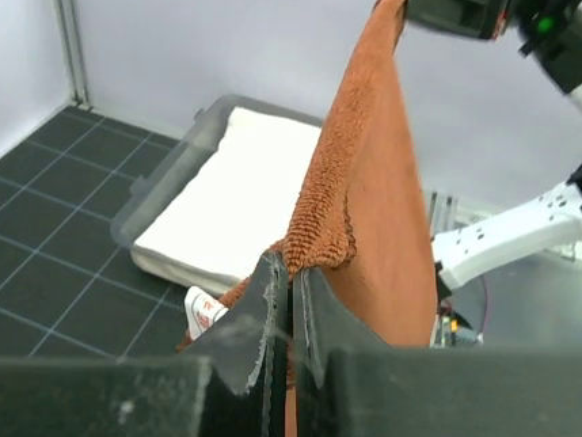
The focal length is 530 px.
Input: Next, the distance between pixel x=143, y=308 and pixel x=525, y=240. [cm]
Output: I'd say 52.3 cm.
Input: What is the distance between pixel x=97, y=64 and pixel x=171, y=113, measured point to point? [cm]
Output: ~18.2 cm
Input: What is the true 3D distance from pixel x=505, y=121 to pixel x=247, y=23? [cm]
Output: 48.1 cm or so.
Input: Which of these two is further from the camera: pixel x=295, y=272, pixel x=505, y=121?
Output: Pixel x=505, y=121, by depth.
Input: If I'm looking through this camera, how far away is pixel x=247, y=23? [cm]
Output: I'd estimate 93.3 cm.
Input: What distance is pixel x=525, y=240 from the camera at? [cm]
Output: About 63.6 cm from the camera.
